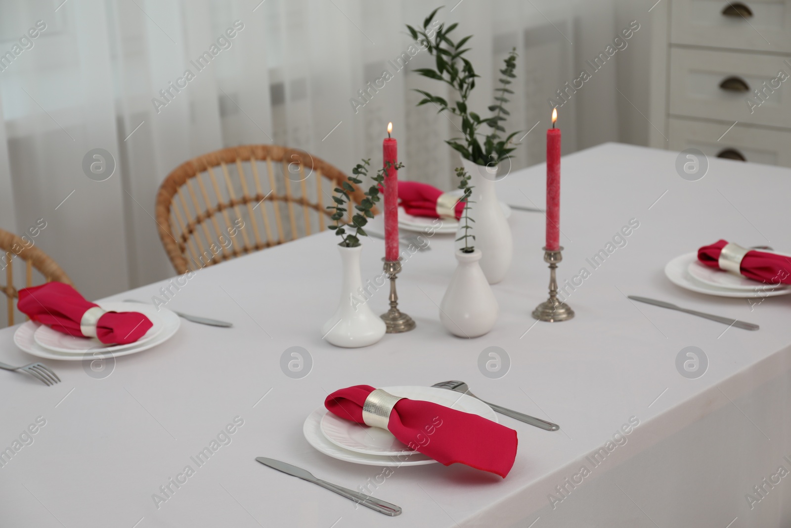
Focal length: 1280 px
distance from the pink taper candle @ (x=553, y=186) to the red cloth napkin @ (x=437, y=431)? 0.48 m
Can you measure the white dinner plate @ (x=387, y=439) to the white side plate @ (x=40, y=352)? 0.58 m
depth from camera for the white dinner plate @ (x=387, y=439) 1.55 m
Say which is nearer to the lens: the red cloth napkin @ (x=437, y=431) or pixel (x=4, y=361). the red cloth napkin @ (x=437, y=431)
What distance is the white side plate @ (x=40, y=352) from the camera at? 1.84 m
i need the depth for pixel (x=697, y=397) 1.65 m
